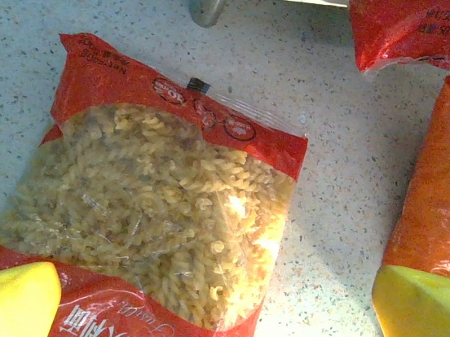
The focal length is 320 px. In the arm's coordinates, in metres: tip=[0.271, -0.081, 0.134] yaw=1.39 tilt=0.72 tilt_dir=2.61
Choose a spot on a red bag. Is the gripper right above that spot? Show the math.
Red bag: at (153, 207)
Where the gripper would land: (170, 257)
Error right in the picture: about -0.010 m
Error up in the picture: about 0.027 m
Picture right, in the arm's axes = (cos(yaw), sin(yaw)) = (cos(1.39), sin(1.39)) = (0.180, 0.984)
Picture up, in the arm's axes = (-sin(yaw), cos(yaw)) = (-0.984, 0.180)
Move = error right * picture right + error up * picture up = -0.010 * (0.180, 0.984) + 0.027 * (-0.984, 0.180) = (-0.028, -0.005) m
Target = tip + move = (0.271, -0.081) + (-0.028, -0.005) = (0.243, -0.086) m
Distance to move = sqrt((-0.028)^2 + (-0.005)^2) = 0.028 m
Lined up (within 0.02 m)? 0.028 >= 0.02, so no
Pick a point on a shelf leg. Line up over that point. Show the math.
Shelf leg: at (209, 7)
Where the gripper would land: (170, 257)
Error right in the picture: about 0.025 m
Error up in the picture: about 0.171 m
Picture right, in the arm's axes = (cos(yaw), sin(yaw)) = (cos(1.39), sin(1.39)) = (0.180, 0.984)
Picture up, in the arm's axes = (-sin(yaw), cos(yaw)) = (-0.984, 0.180)
Move = error right * picture right + error up * picture up = 0.025 * (0.180, 0.984) + 0.171 * (-0.984, 0.180) = (-0.164, 0.055) m
Target = tip + move = (0.271, -0.081) + (-0.164, 0.055) = (0.107, -0.026) m
Distance to move = sqrt((-0.164)^2 + 0.055^2) = 0.173 m
Lined up already (within 0.02 m)? 0.173 >= 0.02, so no
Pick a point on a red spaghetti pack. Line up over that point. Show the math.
Red spaghetti pack: at (411, 16)
Where the gripper would land: (170, 257)
Error right in the picture: about 0.121 m
Error up in the picture: about 0.132 m
Picture right, in the arm's axes = (cos(yaw), sin(yaw)) = (cos(1.39), sin(1.39)) = (0.180, 0.984)
Picture up, in the arm's axes = (-sin(yaw), cos(yaw)) = (-0.984, 0.180)
Move = error right * picture right + error up * picture up = 0.121 * (0.180, 0.984) + 0.132 * (-0.984, 0.180) = (-0.108, 0.143) m
Target = tip + move = (0.271, -0.081) + (-0.108, 0.143) = (0.163, 0.062) m
Distance to move = sqrt((-0.108)^2 + 0.143^2) = 0.179 m
Lined up already (within 0.02 m)? 0.179 >= 0.02, so no
